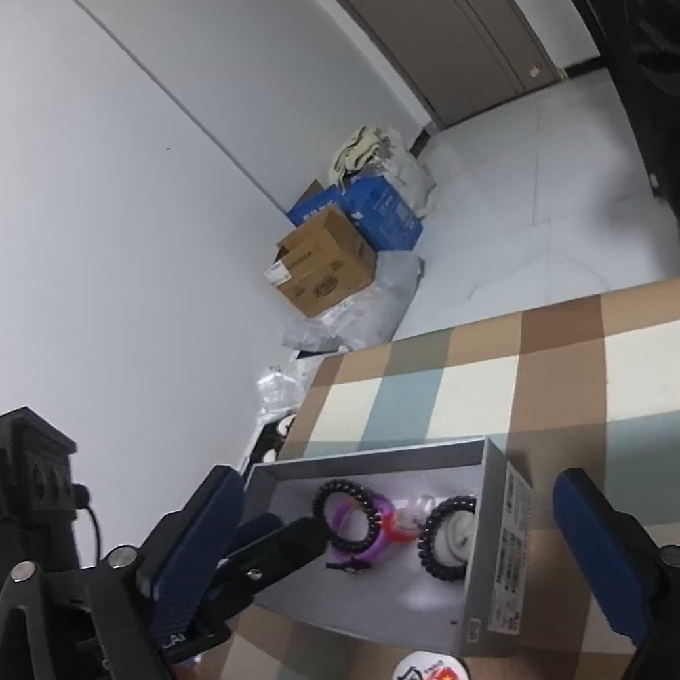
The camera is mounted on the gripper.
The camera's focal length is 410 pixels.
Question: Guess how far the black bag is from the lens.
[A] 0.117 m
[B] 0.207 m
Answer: B

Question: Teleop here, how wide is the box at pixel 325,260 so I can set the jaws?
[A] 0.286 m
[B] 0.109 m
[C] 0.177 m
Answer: A

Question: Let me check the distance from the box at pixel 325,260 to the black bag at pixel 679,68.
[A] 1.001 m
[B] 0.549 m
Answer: A

